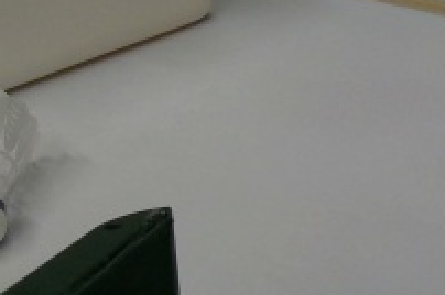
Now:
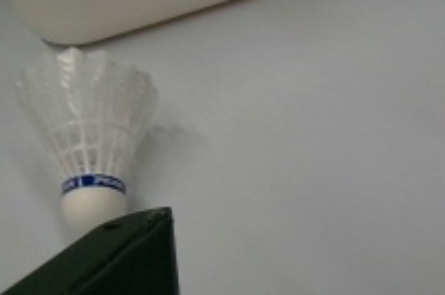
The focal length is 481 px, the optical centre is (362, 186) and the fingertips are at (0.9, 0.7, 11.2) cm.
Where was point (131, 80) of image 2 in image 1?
[3, 107]
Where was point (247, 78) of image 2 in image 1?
[135, 108]
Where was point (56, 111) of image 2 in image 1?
out of view
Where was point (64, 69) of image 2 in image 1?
out of view
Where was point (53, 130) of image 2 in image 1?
out of view
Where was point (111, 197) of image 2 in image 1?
out of view
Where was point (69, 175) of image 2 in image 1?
out of view
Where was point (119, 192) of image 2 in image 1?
out of view
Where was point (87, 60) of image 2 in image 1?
out of view
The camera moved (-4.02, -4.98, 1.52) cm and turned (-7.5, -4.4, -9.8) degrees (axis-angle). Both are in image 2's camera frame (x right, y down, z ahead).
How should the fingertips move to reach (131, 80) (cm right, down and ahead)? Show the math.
In image 1: (3, 107)
Lens distortion: small
Corrected for the turn = (3, 107) rotated by (7.5, 4.4, 9.8) degrees = (69, -10)
Shift in y = -10 - 80 = -90 px
Pixels from centre = -10 - 186 = -196 px
Depth = (focal length * move down - pixels from centre * move ahead) / shift = (481 * (-4.98) - (-196) * 1.52) / (-90) = (-2395.38 - (-297.92)) / (-90) = -2097.46 / (-90) = 23.3 cm
Right of the camera = (x - centre x) * depth / focal length = (131 - 362) * 23.3 / 481 = -11.2 cm
Down from the camera = (y - centre y) * depth / focal length = (80 - 186) * 23.3 / 481 = -5.1 cm
From the fingertips = (right, down, depth) - fingertips = (-11.2, -5.1, 23.3) - (0.9, 0.7, 11.2) = (-12.1, -5.8, 12.1) cm
Between the fingers? no
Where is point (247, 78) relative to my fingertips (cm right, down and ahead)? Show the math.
In image 1: (135, 108)
Lens distortion: small
Corrected for the turn = (135, 108) rotated by (7.5, 4.4, 9.8) degrees = (193, 10)
Shift in y = 10 - 78 = -68 px
Pixels from centre = 10 - 186 = -176 px
Depth = (focal length * move down - pixels from centre * move ahead) / shift = (481 * (-4.98) - (-176) * 1.52) / (-68) = (-2395.38 - (-267.52)) / (-68) = -2127.86 / (-68) = 31.3 cm
Right of the camera = (x - centre x) * depth / focal length = (247 - 362) * 31.3 / 481 = -7.5 cm
Down from the camera = (y - centre y) * depth / focal length = (78 - 186) * 31.3 / 481 = -7.0 cm
From the fingertips = (right, down, depth) - fingertips = (-7.5, -7.0, 31.3) - (0.9, 0.7, 11.2) = (-8.4, -7.7, 20.1) cm
Between the fingers? no
